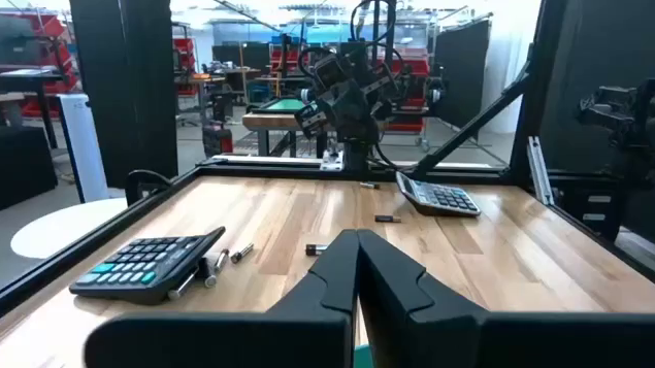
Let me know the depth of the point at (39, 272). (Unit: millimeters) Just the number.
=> 387
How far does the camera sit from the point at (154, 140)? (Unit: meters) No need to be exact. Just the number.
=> 2.78
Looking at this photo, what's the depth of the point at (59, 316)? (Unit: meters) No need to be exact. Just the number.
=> 0.34
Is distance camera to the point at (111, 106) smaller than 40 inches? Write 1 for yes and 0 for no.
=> 0
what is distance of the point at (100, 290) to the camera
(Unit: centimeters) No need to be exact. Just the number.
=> 36
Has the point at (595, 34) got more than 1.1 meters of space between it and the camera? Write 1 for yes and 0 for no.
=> 1
